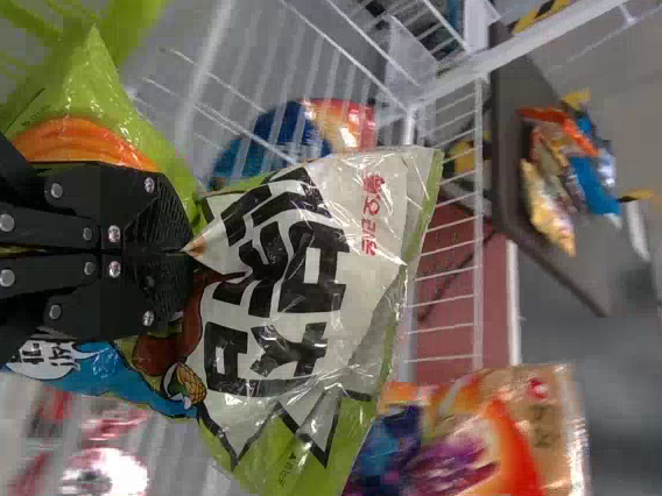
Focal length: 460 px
Along the camera's viewing axis, the surface at (515, 143) is 124 centimetres out.
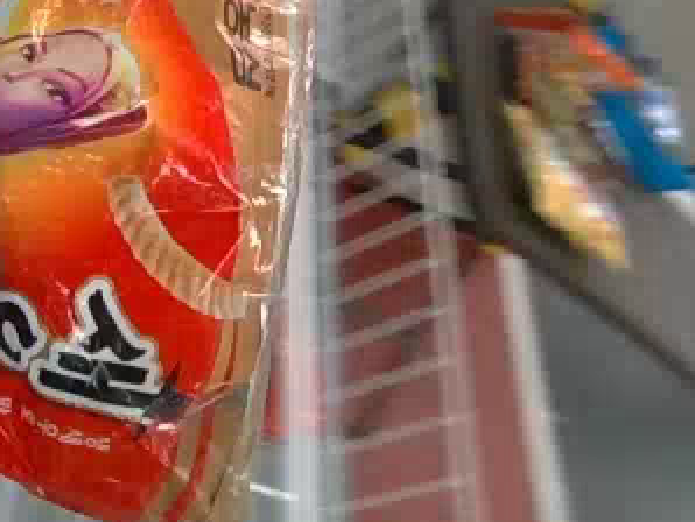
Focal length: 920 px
Along the camera's viewing axis, the orange bag at (106, 220) is 19 centimetres out.
